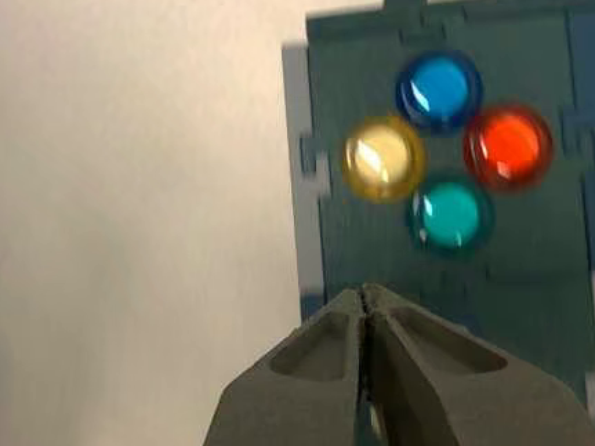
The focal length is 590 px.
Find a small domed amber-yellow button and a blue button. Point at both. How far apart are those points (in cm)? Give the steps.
Small domed amber-yellow button: at (383, 159), depth ≈ 22.4 cm
Blue button: at (438, 89), depth ≈ 22.1 cm
Difference across the image ≈ 3.3 cm
Depth difference = 22.4 - 22.1 = 0.3 cm
Straight-line distance = √(difference across the image² + depth difference²) = √(3.3² + 0.3²) = 3.3 cm
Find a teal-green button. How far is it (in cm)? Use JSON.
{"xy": [450, 217], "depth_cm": 21.9}
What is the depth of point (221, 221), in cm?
32.5
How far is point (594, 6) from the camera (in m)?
0.220
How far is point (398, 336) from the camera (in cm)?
10.3
